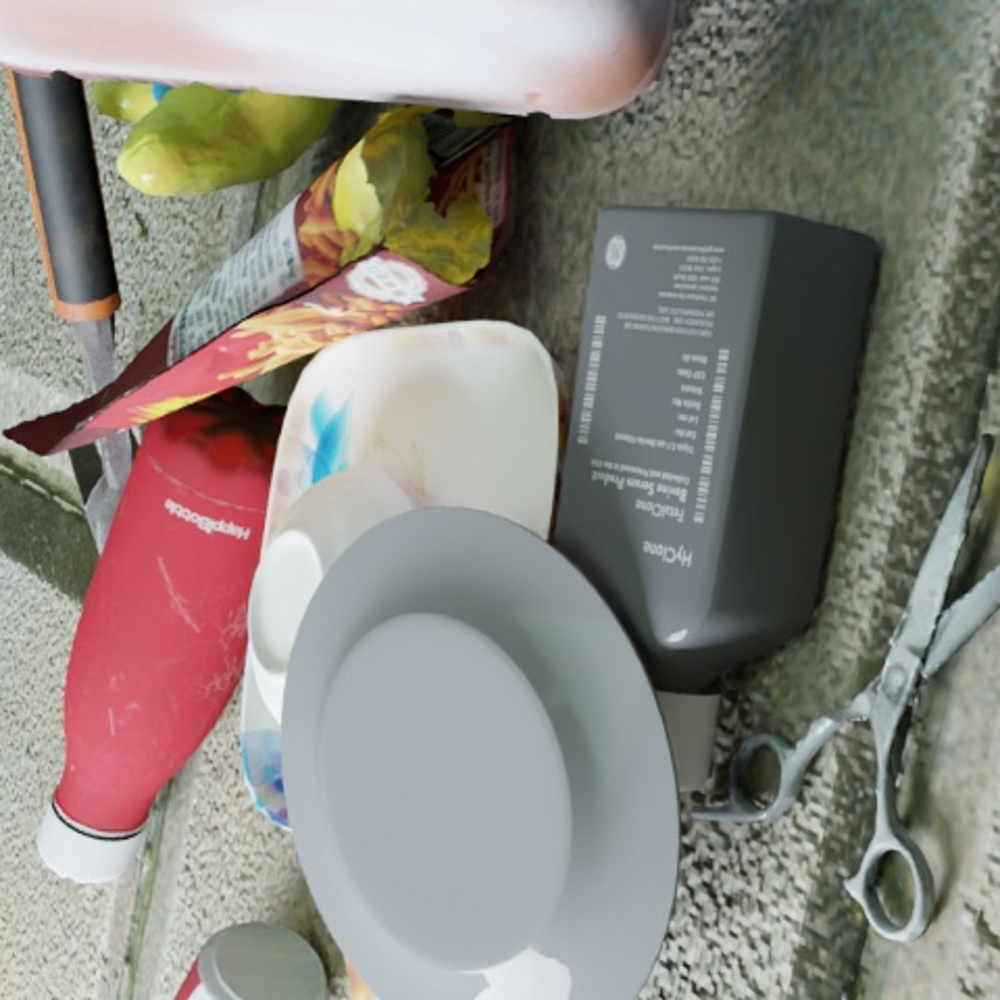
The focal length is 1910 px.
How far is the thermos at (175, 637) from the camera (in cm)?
82.0
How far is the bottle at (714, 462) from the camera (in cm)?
58.3
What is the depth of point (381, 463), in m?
0.673
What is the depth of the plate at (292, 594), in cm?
68.0
